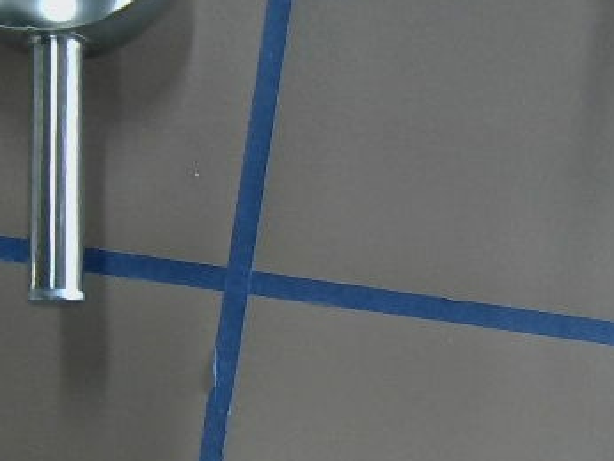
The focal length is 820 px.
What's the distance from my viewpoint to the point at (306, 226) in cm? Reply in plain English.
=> That's 34.0 cm.
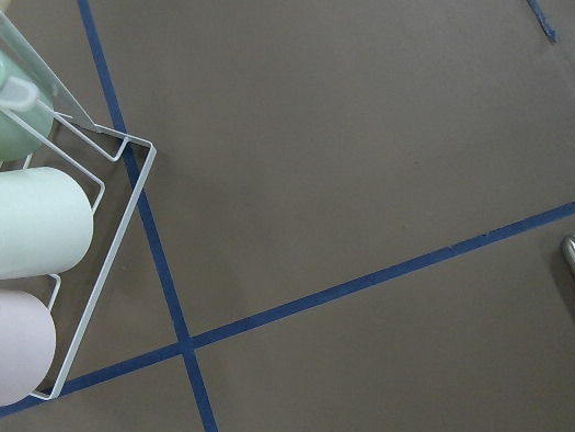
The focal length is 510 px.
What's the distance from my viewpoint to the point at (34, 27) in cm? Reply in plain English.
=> That's 48.4 cm.
